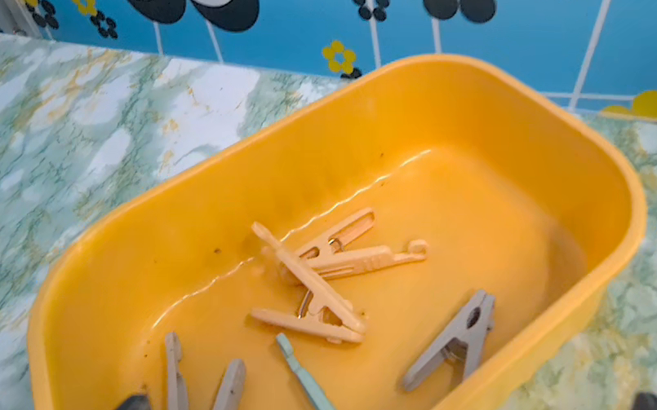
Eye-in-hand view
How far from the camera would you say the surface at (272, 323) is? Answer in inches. 11.1
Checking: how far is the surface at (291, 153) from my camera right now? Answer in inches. 11.9
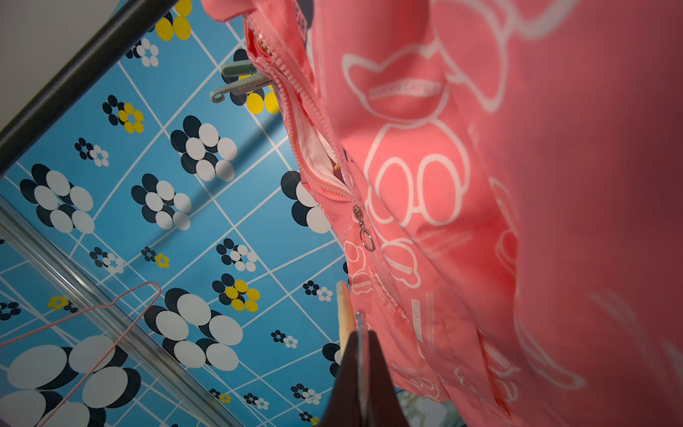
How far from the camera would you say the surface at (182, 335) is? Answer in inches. 25.9
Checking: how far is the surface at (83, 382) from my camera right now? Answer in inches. 22.0
